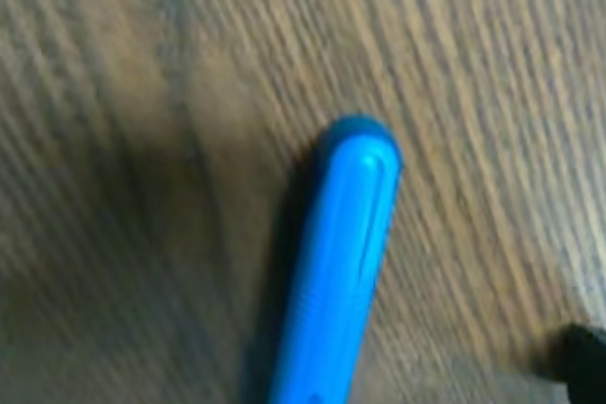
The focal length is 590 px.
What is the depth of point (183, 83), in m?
0.082
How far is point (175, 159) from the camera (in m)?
0.087
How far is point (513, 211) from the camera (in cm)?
8.8
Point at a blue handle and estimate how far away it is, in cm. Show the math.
Position in the image: (330, 276)
Endpoints: (285, 289), (371, 308)
Size in pixels = sqrt((371 - 285)**2 + (308 - 289)**2) = 88 px
Real size ~ 1.3 cm
Distance from the camera = focal length * real size / size in pixels = 590 * 1.3 / 88 = 8.7 cm
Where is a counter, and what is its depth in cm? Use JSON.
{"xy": [597, 42], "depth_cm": 7.7}
